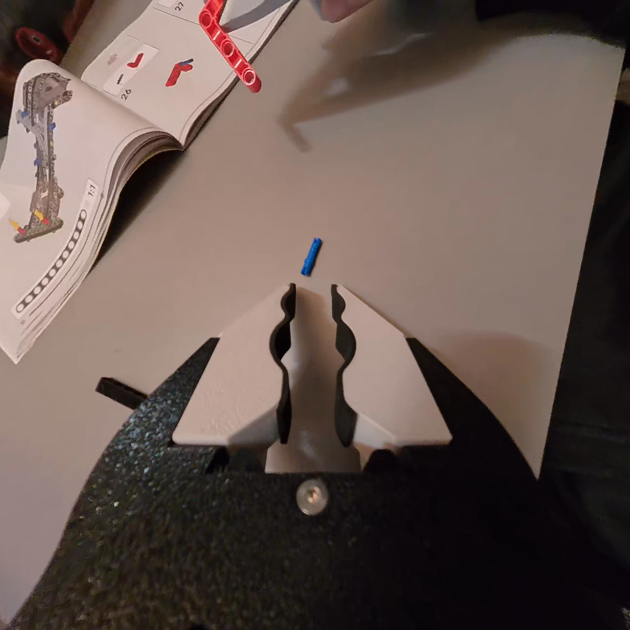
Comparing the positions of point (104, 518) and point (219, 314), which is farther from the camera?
point (219, 314)

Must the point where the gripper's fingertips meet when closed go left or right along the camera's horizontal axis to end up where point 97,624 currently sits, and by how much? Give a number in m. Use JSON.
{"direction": "left", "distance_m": 0.030}

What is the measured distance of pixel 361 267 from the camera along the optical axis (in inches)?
6.13

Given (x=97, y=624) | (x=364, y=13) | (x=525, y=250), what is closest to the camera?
(x=97, y=624)

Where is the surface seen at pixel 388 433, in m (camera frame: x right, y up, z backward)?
(0.018, -0.029, -0.065)

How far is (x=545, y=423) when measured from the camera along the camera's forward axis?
0.12 meters

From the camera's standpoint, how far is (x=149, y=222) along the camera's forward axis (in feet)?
0.61

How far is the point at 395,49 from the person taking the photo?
18.2 cm

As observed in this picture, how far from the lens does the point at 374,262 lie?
0.509 ft

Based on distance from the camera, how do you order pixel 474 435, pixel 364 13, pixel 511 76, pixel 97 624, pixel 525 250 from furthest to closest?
1. pixel 364 13
2. pixel 511 76
3. pixel 525 250
4. pixel 474 435
5. pixel 97 624

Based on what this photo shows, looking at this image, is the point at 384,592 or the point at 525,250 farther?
the point at 525,250

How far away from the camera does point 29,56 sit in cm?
21.9

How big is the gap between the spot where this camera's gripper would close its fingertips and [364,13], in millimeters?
212

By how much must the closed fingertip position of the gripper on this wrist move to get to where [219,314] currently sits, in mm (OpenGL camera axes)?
(-59, -14, -11)

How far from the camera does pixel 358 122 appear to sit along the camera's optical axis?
0.18 m

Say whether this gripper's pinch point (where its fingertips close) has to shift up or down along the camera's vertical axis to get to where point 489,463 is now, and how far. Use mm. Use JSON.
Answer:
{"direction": "down", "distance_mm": 48}

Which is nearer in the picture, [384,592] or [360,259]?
[384,592]

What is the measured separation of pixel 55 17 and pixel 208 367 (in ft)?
1.18

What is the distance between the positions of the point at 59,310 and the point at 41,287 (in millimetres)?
25

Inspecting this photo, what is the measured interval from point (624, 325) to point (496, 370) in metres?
0.07

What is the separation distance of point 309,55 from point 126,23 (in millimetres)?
181

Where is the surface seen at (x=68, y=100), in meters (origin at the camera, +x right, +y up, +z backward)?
(-0.168, 0.146, -0.180)

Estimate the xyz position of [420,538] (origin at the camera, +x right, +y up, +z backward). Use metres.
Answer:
(0.018, -0.038, -0.045)

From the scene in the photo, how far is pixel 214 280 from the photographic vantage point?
169mm

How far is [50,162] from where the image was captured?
0.19m

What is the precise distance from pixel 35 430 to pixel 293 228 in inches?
8.17

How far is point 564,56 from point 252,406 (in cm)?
26.4
